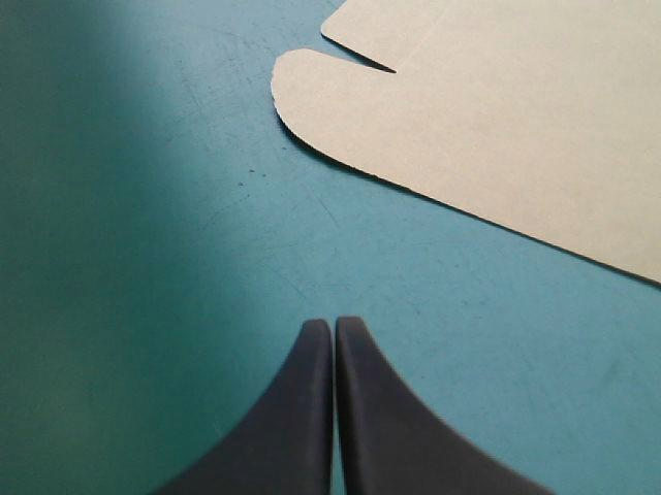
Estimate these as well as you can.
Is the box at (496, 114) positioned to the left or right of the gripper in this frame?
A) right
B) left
A
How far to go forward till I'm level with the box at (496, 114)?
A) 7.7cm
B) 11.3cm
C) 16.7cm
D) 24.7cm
D
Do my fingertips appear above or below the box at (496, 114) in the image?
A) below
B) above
A
